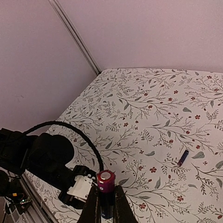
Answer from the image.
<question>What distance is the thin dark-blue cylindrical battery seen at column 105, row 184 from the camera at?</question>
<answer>The thin dark-blue cylindrical battery seen at column 105, row 184 sits about 8.1 cm away.</answer>
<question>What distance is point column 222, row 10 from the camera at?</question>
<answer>Point column 222, row 10 sits about 33.8 cm away.</answer>
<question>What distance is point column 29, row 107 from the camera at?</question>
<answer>Point column 29, row 107 sits about 71.2 cm away.</answer>
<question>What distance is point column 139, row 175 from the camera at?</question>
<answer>Point column 139, row 175 sits about 38.3 cm away.</answer>
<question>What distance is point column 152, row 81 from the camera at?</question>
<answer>Point column 152, row 81 sits about 63.4 cm away.</answer>
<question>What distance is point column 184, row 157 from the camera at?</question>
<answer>Point column 184, row 157 sits about 35.1 cm away.</answer>
